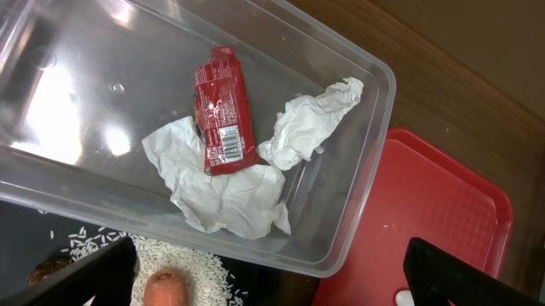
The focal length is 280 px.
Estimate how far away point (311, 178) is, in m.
0.314
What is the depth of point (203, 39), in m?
0.279
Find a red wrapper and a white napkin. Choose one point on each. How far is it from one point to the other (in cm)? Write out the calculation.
Red wrapper: pixel (222, 110), depth ~ 24.9 cm
White napkin: pixel (230, 201), depth ~ 26.1 cm
Gap across the image ~ 8.4 cm
Depth gap = 26.1 - 24.9 = 1.2 cm
Straight-line distance = sqrt(gap across the image**2 + depth gap**2) = sqrt(8.4**2 + 1.2**2) = 8.5 cm
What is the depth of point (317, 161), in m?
0.312
